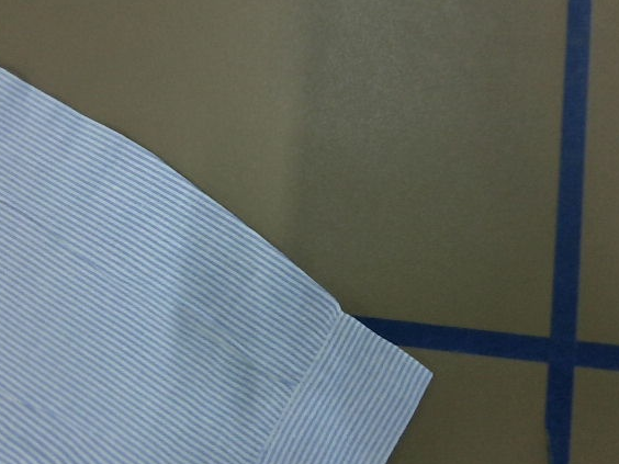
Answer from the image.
The photo places the spot at [446, 159] at a depth of 21 centimetres.
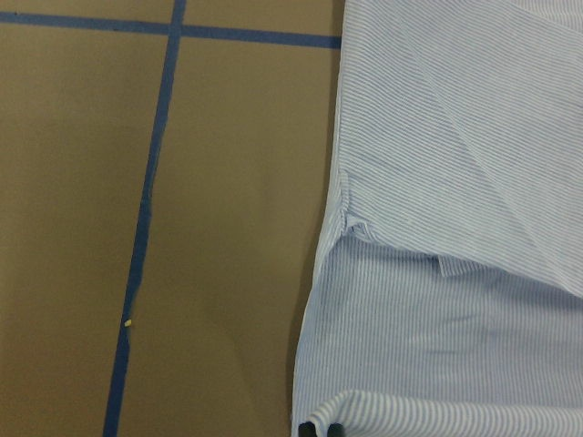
The photo places the spot at [436, 194] at a depth of 29 centimetres.
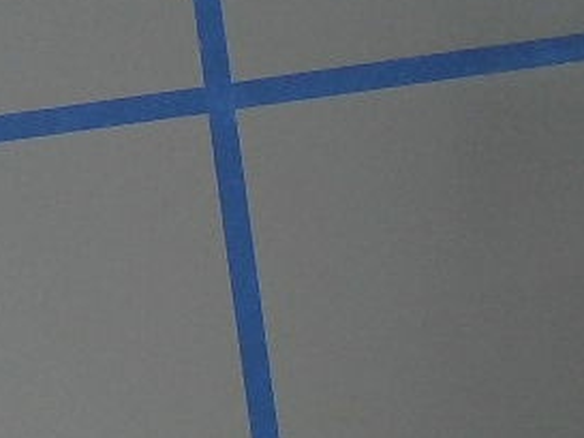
The photo places the spot at [255, 436] at a depth of 36 centimetres.
